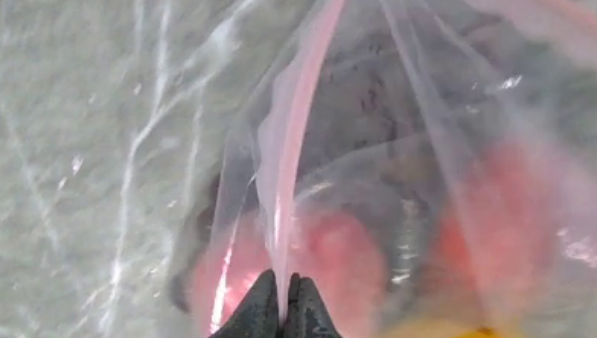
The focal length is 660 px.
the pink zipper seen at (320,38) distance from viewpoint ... 298 mm
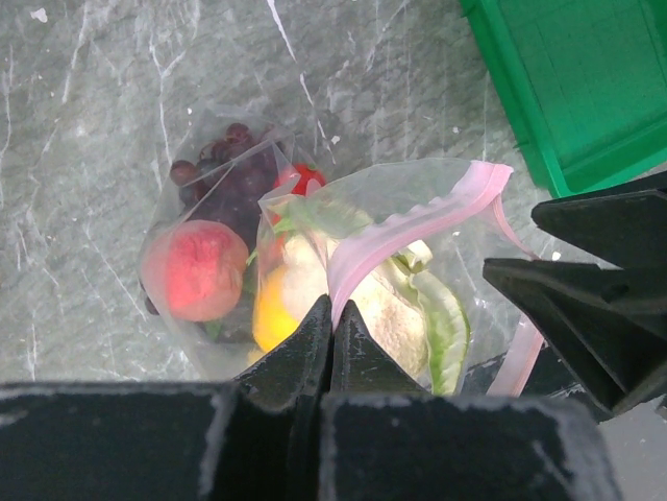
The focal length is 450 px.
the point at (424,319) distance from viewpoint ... 222 mm
